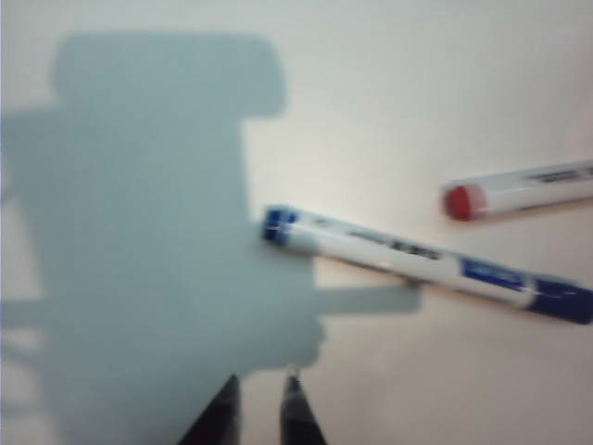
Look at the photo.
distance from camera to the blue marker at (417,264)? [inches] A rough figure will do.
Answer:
7 in.
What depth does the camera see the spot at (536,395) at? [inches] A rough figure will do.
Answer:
8 in.
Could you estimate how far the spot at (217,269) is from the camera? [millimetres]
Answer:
175 mm.
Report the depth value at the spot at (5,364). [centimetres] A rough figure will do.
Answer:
17 cm.
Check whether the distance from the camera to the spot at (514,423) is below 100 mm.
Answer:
No.
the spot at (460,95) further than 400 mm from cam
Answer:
No.
